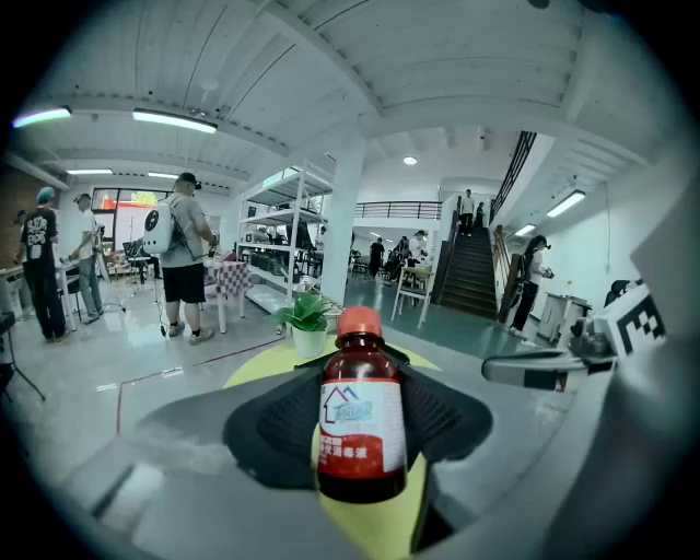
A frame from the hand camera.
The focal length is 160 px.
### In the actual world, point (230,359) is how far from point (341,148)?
8.6 feet

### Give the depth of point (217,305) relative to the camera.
7.0 feet

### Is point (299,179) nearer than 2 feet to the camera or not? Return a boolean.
false

